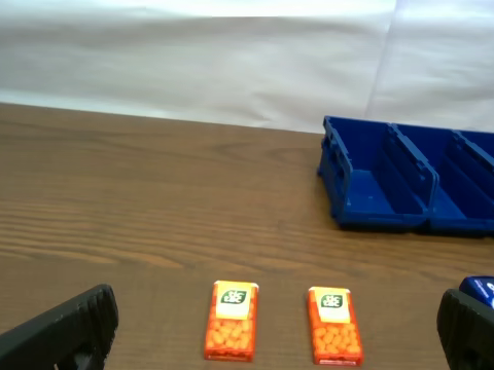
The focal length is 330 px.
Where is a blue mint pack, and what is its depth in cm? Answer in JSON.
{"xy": [485, 288], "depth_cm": 30.5}
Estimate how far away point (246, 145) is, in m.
0.547
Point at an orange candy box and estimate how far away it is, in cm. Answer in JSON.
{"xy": [333, 327], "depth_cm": 26.7}
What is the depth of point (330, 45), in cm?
53.0
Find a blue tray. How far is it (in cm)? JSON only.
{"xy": [414, 176], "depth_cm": 39.1}
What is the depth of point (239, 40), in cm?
52.4
